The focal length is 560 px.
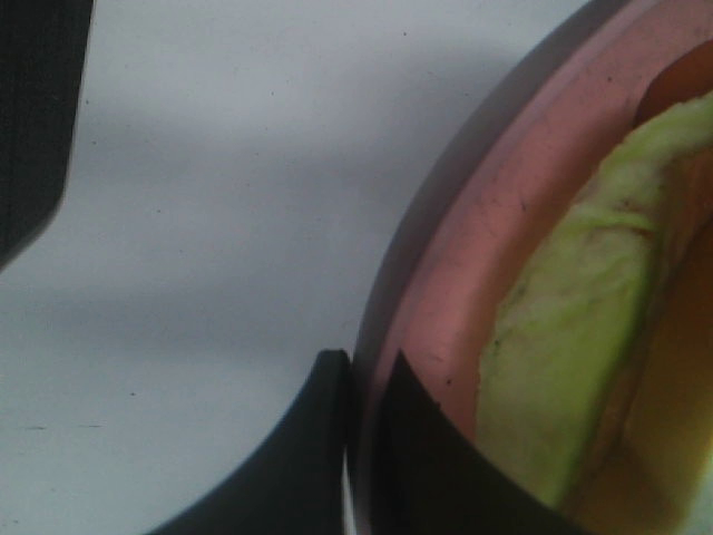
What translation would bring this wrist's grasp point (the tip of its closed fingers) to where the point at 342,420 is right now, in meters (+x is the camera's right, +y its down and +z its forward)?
(-0.002, -0.002, -0.025)

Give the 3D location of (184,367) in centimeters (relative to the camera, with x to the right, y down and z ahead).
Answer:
(-8.6, 6.1, 27.9)

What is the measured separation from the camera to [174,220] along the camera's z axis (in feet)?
0.814

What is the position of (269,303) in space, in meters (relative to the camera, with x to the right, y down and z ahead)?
(-0.044, 0.029, 0.281)

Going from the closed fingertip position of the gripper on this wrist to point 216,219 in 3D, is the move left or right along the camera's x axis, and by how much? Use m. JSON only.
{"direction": "left", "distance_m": 0.064}

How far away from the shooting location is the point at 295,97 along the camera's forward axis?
24.4cm

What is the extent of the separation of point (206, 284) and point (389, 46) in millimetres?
139

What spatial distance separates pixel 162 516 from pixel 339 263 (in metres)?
0.175

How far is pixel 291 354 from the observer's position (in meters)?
0.299

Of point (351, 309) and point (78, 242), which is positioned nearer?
point (78, 242)

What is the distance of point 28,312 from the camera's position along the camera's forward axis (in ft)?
0.798

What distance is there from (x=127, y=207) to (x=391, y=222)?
0.411 feet

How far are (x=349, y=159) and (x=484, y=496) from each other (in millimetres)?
211

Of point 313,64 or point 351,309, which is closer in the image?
point 313,64

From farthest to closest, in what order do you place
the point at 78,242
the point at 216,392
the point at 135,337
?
1. the point at 216,392
2. the point at 135,337
3. the point at 78,242

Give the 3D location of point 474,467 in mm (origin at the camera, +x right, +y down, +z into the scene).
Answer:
(16, 29, 74)

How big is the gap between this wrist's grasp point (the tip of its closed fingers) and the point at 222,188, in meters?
0.154

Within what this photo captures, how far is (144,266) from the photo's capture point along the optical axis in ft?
0.828

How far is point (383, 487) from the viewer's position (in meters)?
0.087

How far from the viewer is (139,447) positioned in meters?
0.289

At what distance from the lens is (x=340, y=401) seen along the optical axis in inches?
3.74

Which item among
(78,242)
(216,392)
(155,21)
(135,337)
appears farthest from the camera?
(216,392)

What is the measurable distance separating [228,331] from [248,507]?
0.223 meters

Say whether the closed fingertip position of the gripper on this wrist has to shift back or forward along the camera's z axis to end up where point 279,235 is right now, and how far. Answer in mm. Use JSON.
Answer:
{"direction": "forward", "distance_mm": 148}

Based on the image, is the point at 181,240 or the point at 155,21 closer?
the point at 155,21

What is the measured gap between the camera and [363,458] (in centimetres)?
9.7

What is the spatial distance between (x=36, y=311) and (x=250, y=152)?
116 mm
